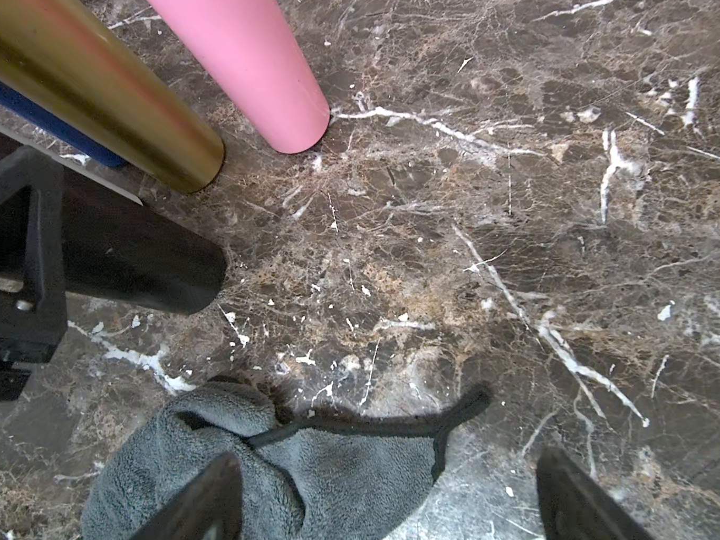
Figure out whether the spot at pixel [530, 357] or the spot at pixel [61, 171] is nearer the camera.
(A) the spot at pixel [530, 357] (B) the spot at pixel [61, 171]
B
Figure out whether the spot at pixel [529, 119] or the spot at pixel [382, 524] is nearer the camera.
(A) the spot at pixel [529, 119] (B) the spot at pixel [382, 524]
B
Figure out whether the spot at pixel [253, 225] or the spot at pixel [549, 356] is nearer the camera.
(A) the spot at pixel [253, 225] (B) the spot at pixel [549, 356]
B
what is distance of the spot at pixel [634, 474] to the camera
(A) 20.2 cm (B) 38.7 cm
A
